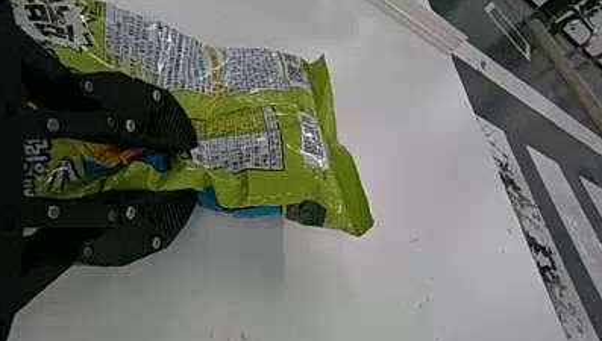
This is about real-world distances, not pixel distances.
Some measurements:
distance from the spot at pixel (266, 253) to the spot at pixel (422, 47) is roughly 20.4 inches
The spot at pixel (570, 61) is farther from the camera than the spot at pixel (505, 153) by 144.0 inches.
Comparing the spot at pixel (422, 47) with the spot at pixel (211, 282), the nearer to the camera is the spot at pixel (211, 282).
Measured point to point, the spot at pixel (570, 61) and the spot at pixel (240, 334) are 327.6 inches apart.
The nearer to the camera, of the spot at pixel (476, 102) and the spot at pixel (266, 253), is the spot at pixel (266, 253).
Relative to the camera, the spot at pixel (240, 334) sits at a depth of 7.4 inches.
